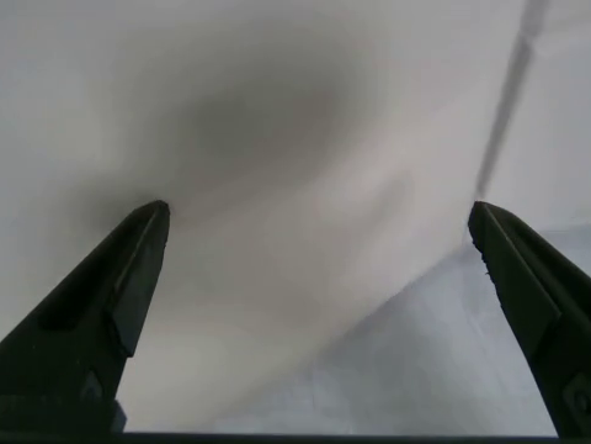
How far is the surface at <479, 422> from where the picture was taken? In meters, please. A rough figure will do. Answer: 0.58 m
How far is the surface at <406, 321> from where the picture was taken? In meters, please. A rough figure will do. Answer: 0.65 m
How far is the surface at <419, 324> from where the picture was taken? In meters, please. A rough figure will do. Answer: 0.65 m
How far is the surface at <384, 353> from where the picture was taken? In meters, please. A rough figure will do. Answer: 0.65 m
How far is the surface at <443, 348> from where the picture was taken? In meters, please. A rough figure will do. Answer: 0.63 m
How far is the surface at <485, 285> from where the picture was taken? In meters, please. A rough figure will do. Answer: 0.63 m
